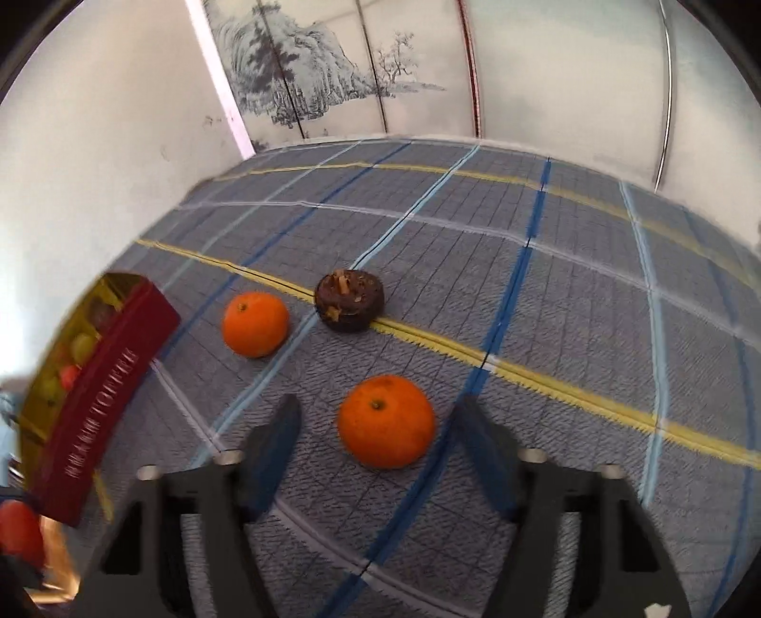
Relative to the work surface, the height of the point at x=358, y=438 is 2 cm.
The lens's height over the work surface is 12 cm.
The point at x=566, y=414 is 0 cm above the work surface.
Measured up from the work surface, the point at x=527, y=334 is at 0 cm.
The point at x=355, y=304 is 2 cm above the work surface.
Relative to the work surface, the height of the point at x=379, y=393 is 3 cm.
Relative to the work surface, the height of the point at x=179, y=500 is 6 cm.
